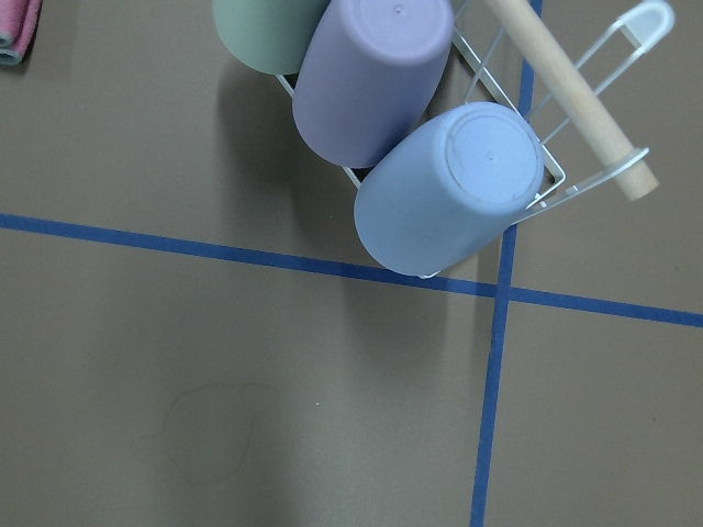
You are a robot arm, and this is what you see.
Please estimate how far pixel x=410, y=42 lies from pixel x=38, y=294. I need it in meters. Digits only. 0.30
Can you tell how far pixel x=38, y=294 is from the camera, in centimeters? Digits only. 36
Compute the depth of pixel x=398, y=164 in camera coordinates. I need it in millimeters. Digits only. 248
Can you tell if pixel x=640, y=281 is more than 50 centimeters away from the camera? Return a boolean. False
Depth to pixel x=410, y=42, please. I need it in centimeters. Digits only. 22
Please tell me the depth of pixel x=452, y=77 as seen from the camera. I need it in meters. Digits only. 0.39
